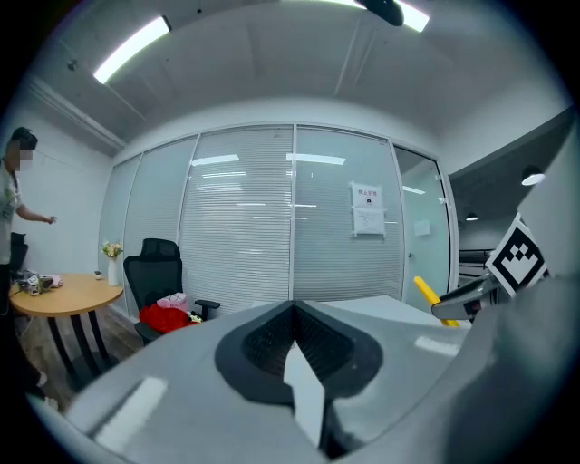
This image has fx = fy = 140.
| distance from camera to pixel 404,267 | 107.0 cm. |
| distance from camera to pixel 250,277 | 105.5 cm. |
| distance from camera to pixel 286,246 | 108.1 cm. |
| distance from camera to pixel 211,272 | 105.5 cm. |
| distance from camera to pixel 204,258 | 106.5 cm. |
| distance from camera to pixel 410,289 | 174.0 cm. |
